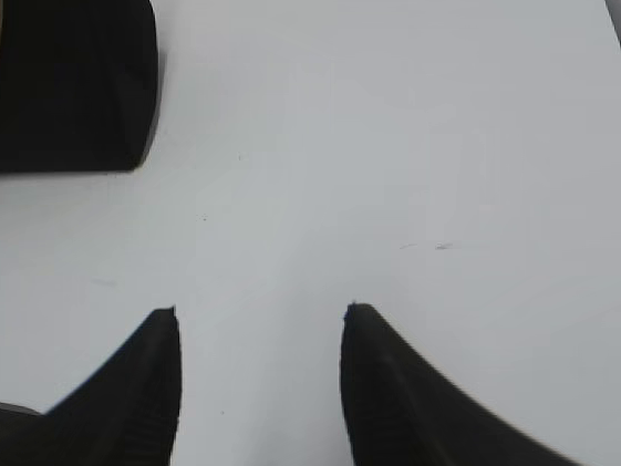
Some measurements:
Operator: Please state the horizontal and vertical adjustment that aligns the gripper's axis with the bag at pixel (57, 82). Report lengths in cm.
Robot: left: 13.0 centimetres and up: 1.8 centimetres
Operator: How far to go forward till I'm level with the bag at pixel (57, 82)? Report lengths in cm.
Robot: approximately 27.2 centimetres
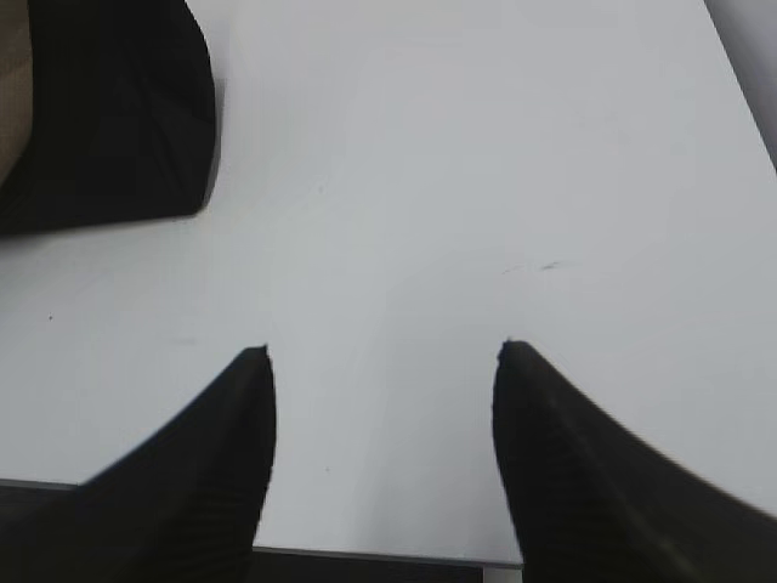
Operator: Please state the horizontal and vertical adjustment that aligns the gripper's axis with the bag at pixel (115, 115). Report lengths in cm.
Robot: left: 15.2 centimetres and up: 1.0 centimetres
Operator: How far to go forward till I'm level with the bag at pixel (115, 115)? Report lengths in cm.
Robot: approximately 26.0 centimetres
